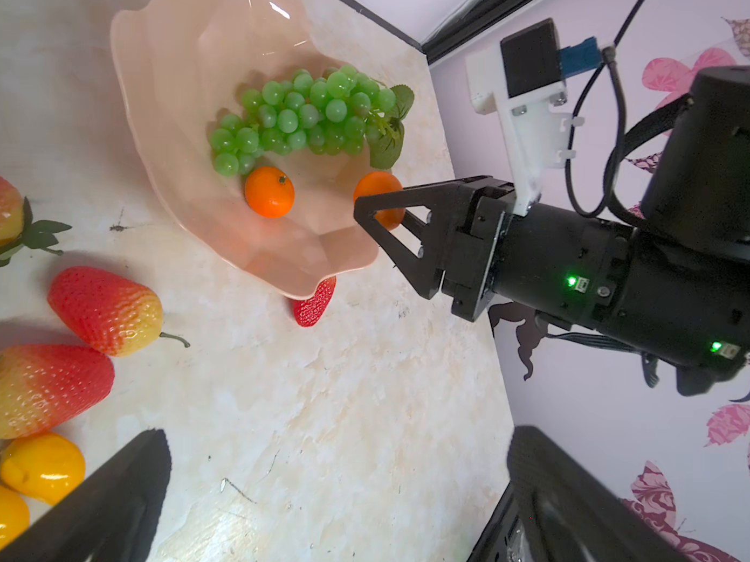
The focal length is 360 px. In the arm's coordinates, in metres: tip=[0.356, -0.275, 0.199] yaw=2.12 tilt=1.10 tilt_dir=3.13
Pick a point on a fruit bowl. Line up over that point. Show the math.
Fruit bowl: at (213, 36)
Where the gripper would land: (109, 425)
Gap right in the image ≈ 0.008 m
Gap up in the image ≈ 0.267 m
Image right, in the arm's axes = (cos(yaw), sin(yaw)) = (cos(2.12), sin(2.12)) = (-0.522, 0.853)
Image up, in the arm's axes = (-sin(yaw), cos(yaw)) = (-0.853, -0.522)
Move = gap right · image right + gap up · image up = 0.008 · (-0.522, 0.853) + 0.267 · (-0.853, -0.522) = (-0.232, -0.133) m
Target = tip + move = (0.356, -0.275) + (-0.232, -0.133) = (0.124, -0.408) m
Length of the move = √((-0.232)² + (-0.133)²) = 0.267 m
Lined up to begin with (within 0.02 m)? 0.267 ≥ 0.02, so no
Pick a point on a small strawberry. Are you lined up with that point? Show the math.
Small strawberry: at (303, 312)
Where the gripper would land: (109, 425)
Gap right in the image ≈ 0.130 m
Gap up in the image ≈ 0.080 m
Image right, in the arm's axes = (cos(yaw), sin(yaw)) = (cos(2.12), sin(2.12)) = (-0.522, 0.853)
Image up, in the arm's axes = (-sin(yaw), cos(yaw)) = (-0.853, -0.522)
Move = gap right · image right + gap up · image up = 0.130 · (-0.522, 0.853) + 0.080 · (-0.853, -0.522) = (-0.136, 0.069) m
Target = tip + move = (0.356, -0.275) + (-0.136, 0.069) = (0.220, -0.206) m
Length of the move = √((-0.136)² + 0.069²) = 0.153 m
Lined up (within 0.02 m)? 0.153 ≥ 0.02, so no
